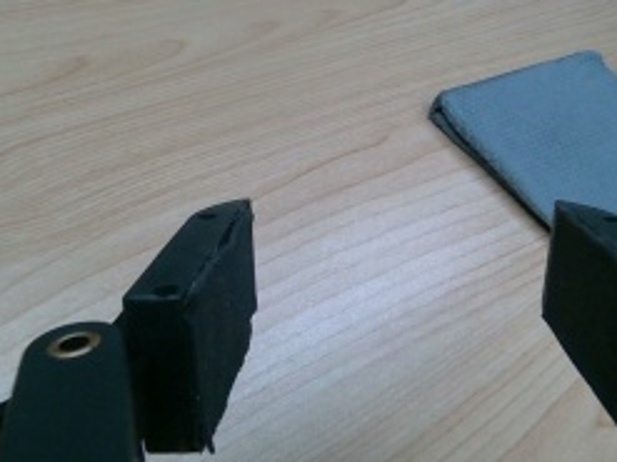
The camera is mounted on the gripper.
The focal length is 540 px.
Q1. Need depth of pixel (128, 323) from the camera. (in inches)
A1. 2.8

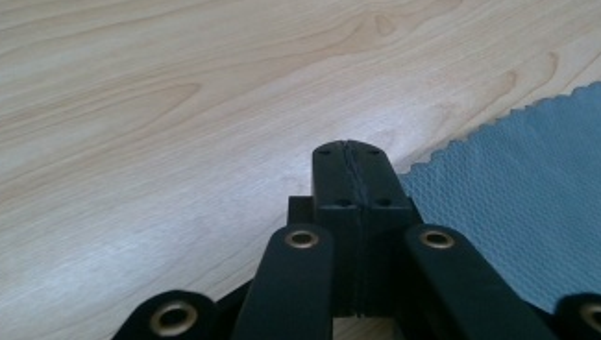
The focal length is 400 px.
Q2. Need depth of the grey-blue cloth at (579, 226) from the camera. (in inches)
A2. 6.6

